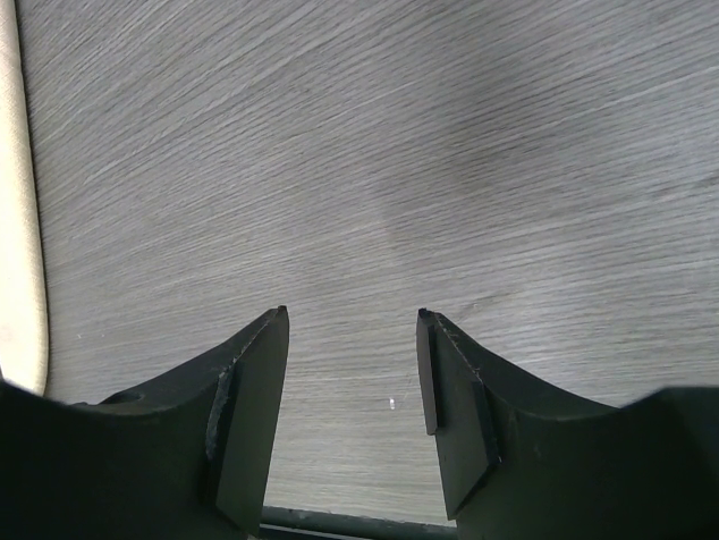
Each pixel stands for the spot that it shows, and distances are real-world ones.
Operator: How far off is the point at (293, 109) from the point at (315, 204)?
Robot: approximately 4.7 cm
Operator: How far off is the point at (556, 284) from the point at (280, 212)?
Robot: approximately 14.1 cm
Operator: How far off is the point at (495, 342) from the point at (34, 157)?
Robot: approximately 32.8 cm
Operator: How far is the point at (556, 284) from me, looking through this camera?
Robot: approximately 19.3 cm
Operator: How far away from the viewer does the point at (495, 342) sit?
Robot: approximately 21.6 cm
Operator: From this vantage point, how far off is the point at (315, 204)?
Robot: approximately 22.8 cm
